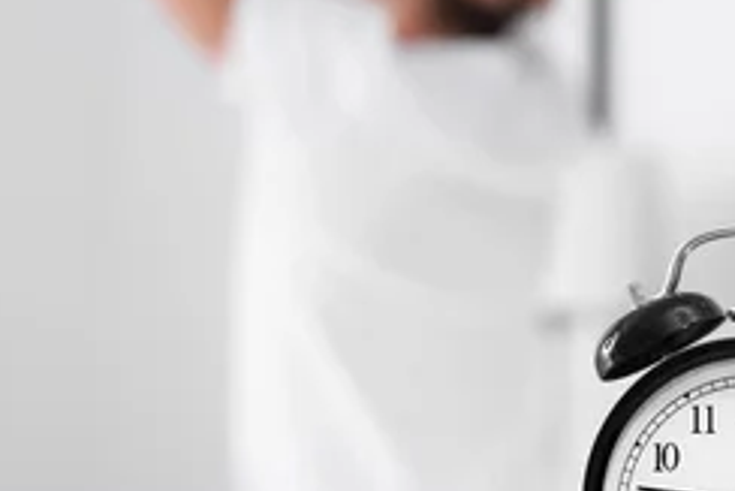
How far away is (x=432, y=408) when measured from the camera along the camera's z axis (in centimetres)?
254

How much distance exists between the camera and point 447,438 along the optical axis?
253 cm

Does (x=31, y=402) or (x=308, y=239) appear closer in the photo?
(x=308, y=239)

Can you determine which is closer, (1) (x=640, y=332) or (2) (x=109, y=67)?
(1) (x=640, y=332)

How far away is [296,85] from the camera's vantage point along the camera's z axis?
8.31 feet

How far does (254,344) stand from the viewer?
99.7 inches

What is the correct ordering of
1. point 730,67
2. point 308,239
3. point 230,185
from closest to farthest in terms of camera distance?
point 308,239 → point 730,67 → point 230,185

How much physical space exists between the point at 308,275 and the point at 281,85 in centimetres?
25

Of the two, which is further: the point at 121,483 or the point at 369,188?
the point at 121,483

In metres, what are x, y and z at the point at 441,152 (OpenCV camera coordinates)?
(0.09, -0.12, 2.56)

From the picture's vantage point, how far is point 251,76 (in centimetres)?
256

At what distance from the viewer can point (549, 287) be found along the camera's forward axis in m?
2.57

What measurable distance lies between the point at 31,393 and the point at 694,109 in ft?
4.51

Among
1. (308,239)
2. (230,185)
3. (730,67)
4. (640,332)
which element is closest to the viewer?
(640,332)

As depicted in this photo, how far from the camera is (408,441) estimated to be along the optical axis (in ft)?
8.12

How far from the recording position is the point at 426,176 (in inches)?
101

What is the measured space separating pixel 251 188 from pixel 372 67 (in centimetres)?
24

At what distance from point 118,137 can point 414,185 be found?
1.35 metres

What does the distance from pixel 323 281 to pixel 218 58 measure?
1.31 feet

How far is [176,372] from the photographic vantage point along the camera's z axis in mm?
3703

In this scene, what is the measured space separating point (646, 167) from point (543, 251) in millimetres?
188

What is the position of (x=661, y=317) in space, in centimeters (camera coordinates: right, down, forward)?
(12, 3, 79)

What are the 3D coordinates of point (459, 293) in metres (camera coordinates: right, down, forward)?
(0.12, 0.06, 2.59)
